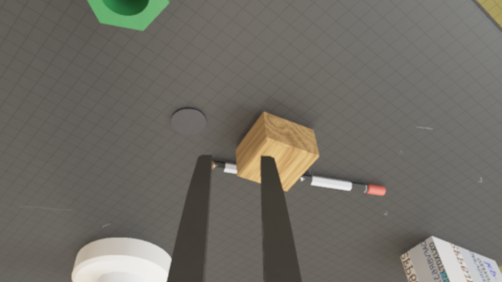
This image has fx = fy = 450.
**Question:** Teleop check — nudging the hand 9 centimetres forward, would it still be short of the coin?
1: Yes
2: No
**Answer:** 1

**Question:** fingertips to pixel 127,186, forward component along the gripper's axis only?
1: 19.9 centimetres
2: 12.2 centimetres
**Answer:** 2

**Question:** Estimate the left/right move needed to align the gripper with the box at 450,270.
1: right: 18.3 centimetres
2: left: 18.3 centimetres
**Answer:** 1

**Question:** How far would my fingertips travel in a straight line to get to the pencil?
1: 22.4 centimetres
2: 34.5 centimetres
**Answer:** 1

**Question:** Fingertips to the block at 278,144, what's the distance?
1: 7.6 centimetres
2: 15.6 centimetres
**Answer:** 2

**Question:** How far is the nut from where the fingertips are?
1: 3.0 centimetres
2: 8.3 centimetres
3: 13.9 centimetres
4: 5.0 centimetres
**Answer:** 3

